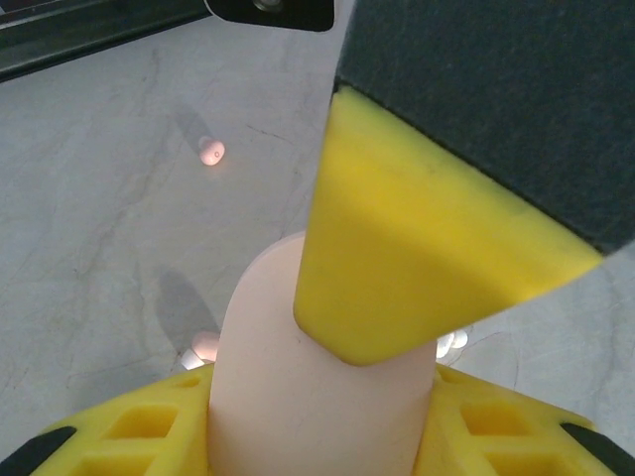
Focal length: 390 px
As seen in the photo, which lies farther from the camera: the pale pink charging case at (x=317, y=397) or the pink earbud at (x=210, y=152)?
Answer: the pink earbud
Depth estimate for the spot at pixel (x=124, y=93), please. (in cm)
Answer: Close to 33.5 centimeters.
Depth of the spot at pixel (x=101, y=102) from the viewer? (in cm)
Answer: Approximately 32.7 centimeters.
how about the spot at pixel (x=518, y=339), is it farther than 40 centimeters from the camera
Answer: no
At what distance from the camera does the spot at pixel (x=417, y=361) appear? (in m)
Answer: Somewhere near 0.069 meters.
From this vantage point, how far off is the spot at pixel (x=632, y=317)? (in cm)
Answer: Maybe 25.7 centimeters.
